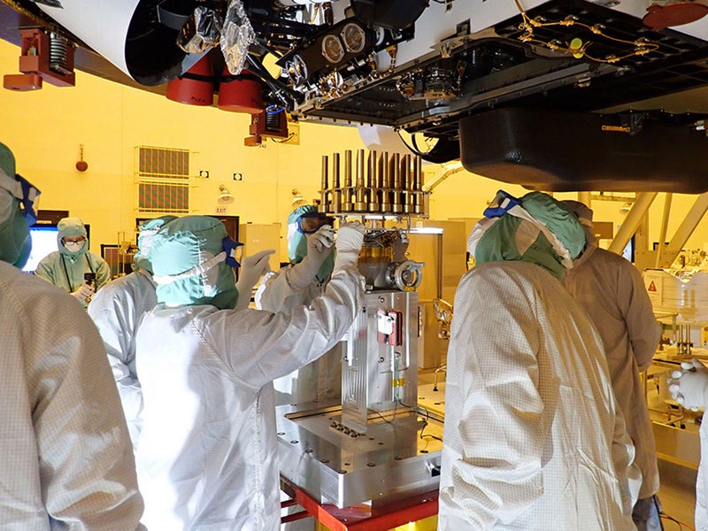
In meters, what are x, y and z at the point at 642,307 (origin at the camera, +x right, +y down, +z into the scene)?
(1.25, 0.18, 2.36)

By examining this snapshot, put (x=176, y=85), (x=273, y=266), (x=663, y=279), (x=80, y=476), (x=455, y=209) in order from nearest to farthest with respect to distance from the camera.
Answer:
(x=80, y=476) < (x=176, y=85) < (x=663, y=279) < (x=273, y=266) < (x=455, y=209)

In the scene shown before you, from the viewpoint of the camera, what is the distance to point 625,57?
1448 mm

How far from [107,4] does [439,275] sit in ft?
13.7

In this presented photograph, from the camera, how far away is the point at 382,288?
1989 mm

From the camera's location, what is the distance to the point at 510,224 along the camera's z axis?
159 centimetres

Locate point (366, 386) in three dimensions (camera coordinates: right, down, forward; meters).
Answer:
(0.05, 0.42, 1.93)

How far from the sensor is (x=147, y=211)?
6.40 meters

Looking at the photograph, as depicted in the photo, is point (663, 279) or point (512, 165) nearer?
point (512, 165)

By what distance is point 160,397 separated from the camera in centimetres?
166

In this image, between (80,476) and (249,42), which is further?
(249,42)

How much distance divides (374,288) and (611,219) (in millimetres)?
9255

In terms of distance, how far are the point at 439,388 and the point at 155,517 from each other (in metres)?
1.83

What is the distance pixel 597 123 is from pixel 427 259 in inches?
129

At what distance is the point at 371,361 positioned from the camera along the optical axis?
6.39 ft

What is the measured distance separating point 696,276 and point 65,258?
4.66 m

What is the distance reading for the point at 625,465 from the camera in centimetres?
149

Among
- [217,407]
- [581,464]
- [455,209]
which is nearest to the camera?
[581,464]

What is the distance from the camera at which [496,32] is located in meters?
1.33

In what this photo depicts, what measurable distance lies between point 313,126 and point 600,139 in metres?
6.27

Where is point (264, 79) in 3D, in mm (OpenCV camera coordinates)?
(-302, -628, 1864)

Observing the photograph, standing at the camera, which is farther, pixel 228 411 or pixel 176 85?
pixel 176 85

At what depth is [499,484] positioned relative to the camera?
1.25 meters
